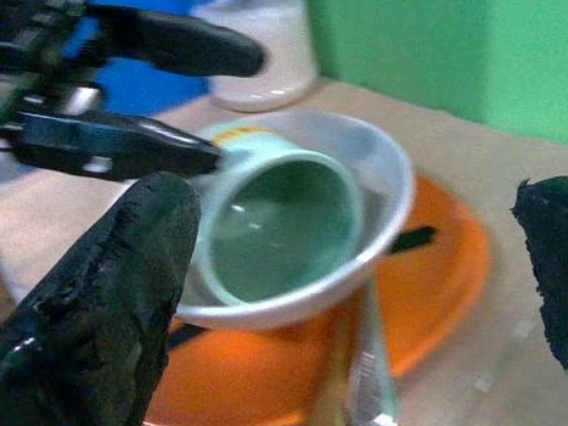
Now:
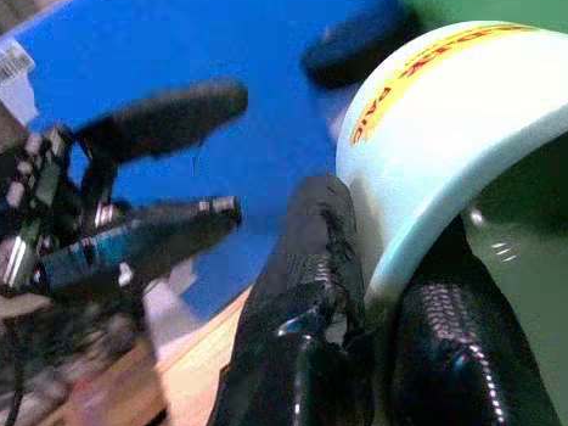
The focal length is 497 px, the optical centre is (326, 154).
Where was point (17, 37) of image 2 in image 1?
out of view
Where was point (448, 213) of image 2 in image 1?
moved
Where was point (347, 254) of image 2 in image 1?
on the gripper
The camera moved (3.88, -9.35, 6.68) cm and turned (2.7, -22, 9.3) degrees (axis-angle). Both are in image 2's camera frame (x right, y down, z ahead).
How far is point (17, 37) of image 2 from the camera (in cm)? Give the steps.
Same point in image 1: out of view, so can't triangulate
Estimated depth: about 39.1 cm
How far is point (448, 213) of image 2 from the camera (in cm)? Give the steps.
Same point in image 1: it moved, so can't triangulate
Estimated depth: about 6.4 cm
